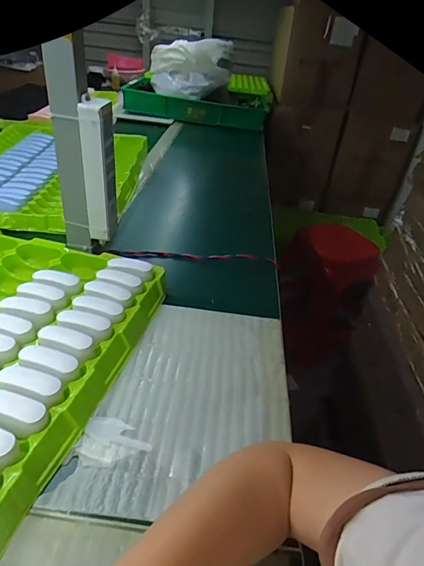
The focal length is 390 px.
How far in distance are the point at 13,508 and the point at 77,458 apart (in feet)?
0.20

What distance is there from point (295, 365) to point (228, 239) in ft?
2.14

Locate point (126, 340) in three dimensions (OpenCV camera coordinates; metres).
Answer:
(-0.101, 0.068, 0.459)

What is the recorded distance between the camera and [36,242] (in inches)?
23.74

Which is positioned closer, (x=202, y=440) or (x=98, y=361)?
(x=202, y=440)

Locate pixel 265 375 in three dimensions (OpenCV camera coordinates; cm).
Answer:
(6.3, 11.0, 45.7)

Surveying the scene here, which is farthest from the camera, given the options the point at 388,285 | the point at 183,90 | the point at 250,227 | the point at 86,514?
the point at 250,227

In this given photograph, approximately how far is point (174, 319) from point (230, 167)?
1.20 metres

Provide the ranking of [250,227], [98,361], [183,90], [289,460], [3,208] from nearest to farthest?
[289,460]
[98,361]
[3,208]
[183,90]
[250,227]

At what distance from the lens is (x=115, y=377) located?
0.43 metres

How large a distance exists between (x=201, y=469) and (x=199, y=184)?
156.1cm

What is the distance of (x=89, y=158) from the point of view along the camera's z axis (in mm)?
533

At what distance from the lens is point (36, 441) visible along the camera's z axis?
1.113 feet

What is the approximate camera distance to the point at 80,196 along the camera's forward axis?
0.57m

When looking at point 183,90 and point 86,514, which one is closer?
point 86,514

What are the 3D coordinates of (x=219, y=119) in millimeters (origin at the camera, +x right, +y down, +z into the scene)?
(29, -611, 1444)

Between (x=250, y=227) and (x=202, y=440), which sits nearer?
(x=202, y=440)

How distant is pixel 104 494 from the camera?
33.0 centimetres

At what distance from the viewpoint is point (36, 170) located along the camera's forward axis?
84.7cm

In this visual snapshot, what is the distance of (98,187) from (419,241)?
0.64 m

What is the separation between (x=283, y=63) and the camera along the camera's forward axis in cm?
165.5

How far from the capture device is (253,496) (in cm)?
25.5

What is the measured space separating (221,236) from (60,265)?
4.375ft
